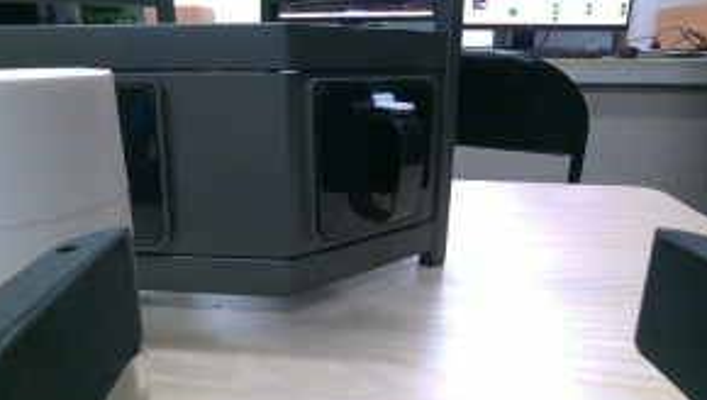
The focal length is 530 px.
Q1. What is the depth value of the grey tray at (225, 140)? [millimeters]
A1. About 246 millimeters

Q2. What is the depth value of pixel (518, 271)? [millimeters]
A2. About 343 millimeters

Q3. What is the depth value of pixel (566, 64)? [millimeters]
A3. About 1582 millimeters

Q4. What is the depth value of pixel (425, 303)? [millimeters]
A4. About 297 millimeters

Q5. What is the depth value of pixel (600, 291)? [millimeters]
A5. About 316 millimeters

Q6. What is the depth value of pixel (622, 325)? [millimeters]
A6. About 274 millimeters

